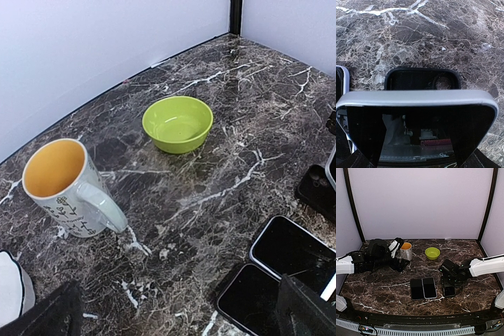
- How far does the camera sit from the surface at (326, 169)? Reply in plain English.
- Relative to the camera, the surface at (326, 169) sits at a depth of 26.1 cm.
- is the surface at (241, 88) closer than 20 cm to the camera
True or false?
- False.
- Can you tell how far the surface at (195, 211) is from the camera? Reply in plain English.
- In camera coordinates, the surface at (195, 211) has a depth of 33.3 cm.
